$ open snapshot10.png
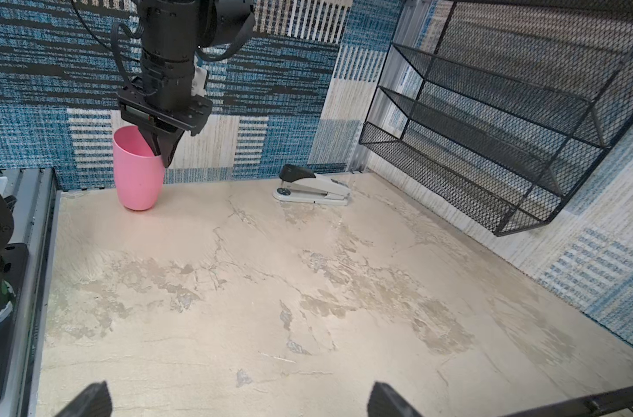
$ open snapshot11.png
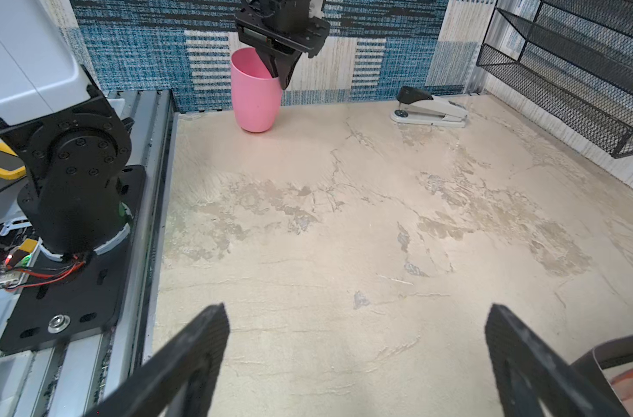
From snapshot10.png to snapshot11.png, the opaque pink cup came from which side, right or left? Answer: left
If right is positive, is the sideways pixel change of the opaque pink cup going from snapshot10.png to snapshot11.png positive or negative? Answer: positive
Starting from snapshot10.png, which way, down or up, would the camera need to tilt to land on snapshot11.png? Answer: down
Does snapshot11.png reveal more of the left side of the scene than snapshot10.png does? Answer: yes
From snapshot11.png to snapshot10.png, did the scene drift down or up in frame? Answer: down
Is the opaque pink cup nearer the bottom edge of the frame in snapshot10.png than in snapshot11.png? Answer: yes
